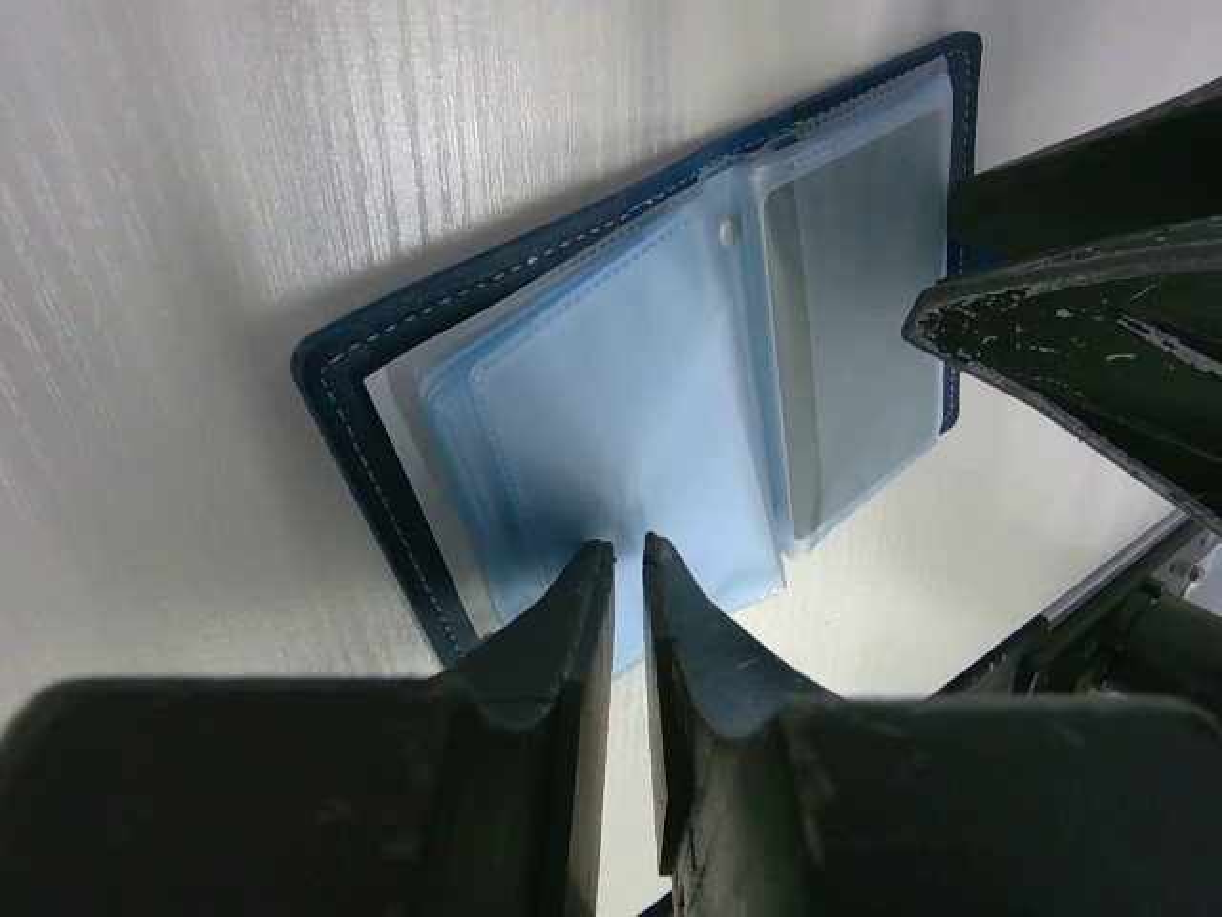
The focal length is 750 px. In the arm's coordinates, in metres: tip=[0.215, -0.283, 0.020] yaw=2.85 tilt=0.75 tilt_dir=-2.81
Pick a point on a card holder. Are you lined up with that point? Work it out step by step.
Card holder: at (701, 377)
Going straight down, the gripper lands at: (625, 555)
Offset right in the image ≈ 0.018 m
Offset up in the image ≈ 0.035 m
Image right, in the arm's axes = (cos(yaw), sin(yaw)) = (cos(2.85), sin(2.85)) = (-0.958, 0.287)
Image up, in the arm's axes = (-sin(yaw), cos(yaw)) = (-0.287, -0.958)
Move = offset right × image right + offset up × image up = 0.018 × (-0.958, 0.287) + 0.035 × (-0.287, -0.958) = (-0.027, -0.028) m
Target = tip + move = (0.215, -0.283) + (-0.027, -0.028) = (0.188, -0.311) m
Length of the move = √((-0.027)² + (-0.028)²) = 0.039 m
Lined up (within 0.02 m)? 0.039 ≥ 0.02, so no
